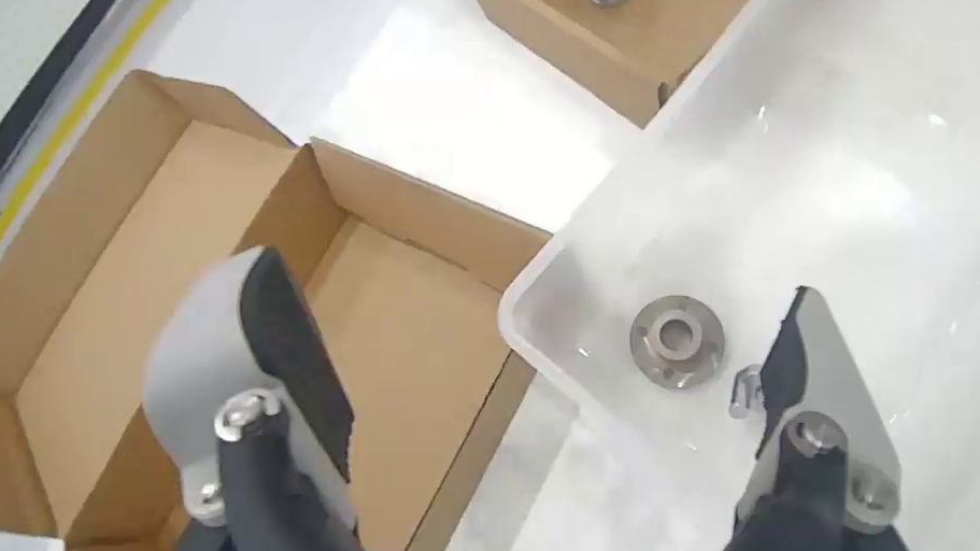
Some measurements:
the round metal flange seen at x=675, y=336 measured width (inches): 2.1
